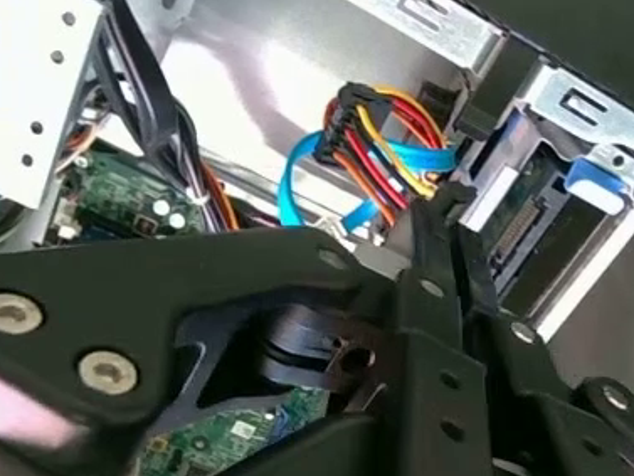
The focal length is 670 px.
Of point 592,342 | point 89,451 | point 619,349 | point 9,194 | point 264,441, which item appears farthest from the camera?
point 264,441

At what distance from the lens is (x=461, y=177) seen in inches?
9.37

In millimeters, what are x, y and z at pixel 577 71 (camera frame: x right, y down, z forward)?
(62, -40, 156)

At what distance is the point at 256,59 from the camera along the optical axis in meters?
0.333

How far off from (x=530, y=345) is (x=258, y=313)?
55mm

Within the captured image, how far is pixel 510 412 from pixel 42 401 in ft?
0.229

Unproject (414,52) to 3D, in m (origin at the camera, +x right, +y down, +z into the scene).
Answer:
(0.047, -0.089, 0.325)

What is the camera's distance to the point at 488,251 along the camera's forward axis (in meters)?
0.206

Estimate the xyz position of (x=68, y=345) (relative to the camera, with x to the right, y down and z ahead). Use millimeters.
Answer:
(-27, 12, 74)

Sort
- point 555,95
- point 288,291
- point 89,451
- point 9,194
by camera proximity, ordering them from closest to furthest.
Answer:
point 89,451, point 288,291, point 555,95, point 9,194

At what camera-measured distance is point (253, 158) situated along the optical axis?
353 millimetres

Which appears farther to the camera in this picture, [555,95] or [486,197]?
[486,197]

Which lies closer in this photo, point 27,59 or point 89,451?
point 89,451

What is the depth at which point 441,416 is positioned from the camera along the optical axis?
83 millimetres

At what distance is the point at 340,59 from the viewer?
1.080 feet

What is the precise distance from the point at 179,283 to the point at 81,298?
0.014m

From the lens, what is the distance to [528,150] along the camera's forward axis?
7.57 inches

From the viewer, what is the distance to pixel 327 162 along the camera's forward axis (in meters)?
0.198

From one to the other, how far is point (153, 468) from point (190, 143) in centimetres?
25.0

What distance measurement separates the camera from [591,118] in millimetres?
164

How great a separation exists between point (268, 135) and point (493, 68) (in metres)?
0.200

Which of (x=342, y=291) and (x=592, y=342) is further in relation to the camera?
(x=592, y=342)

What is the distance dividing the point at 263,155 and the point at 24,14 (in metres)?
0.187
